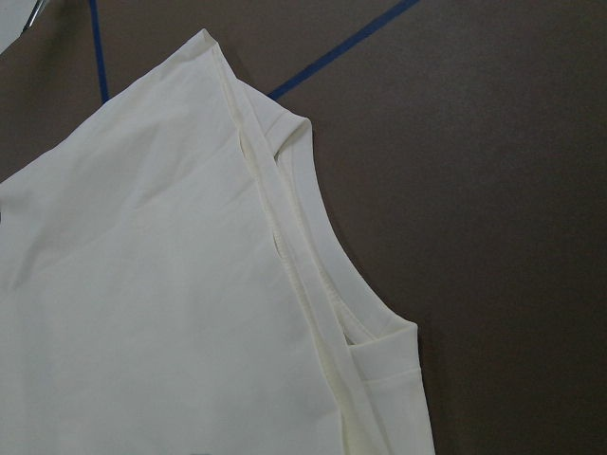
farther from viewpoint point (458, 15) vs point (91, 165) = point (91, 165)
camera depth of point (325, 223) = 287 millimetres
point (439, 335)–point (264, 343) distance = 107 millimetres
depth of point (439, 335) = 231 millimetres
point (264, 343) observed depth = 275 millimetres
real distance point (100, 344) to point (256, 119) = 214 millimetres
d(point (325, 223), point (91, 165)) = 273 millimetres
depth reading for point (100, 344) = 340 millimetres
